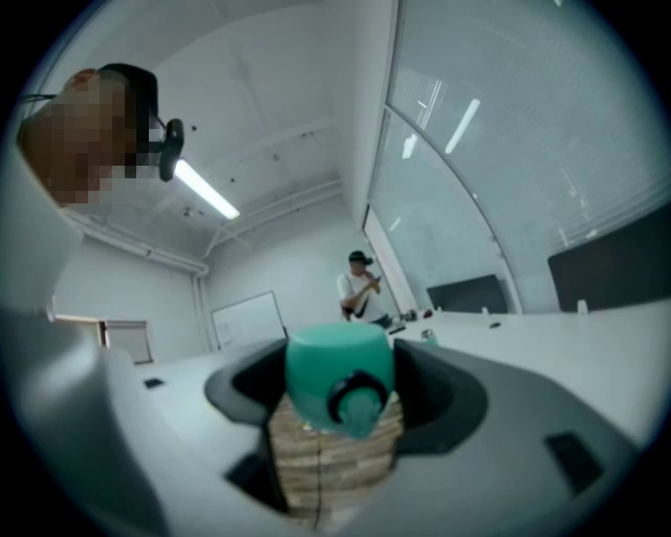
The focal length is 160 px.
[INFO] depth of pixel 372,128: 1.21 m
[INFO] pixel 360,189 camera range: 2.27 m
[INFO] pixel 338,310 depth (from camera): 2.98 m
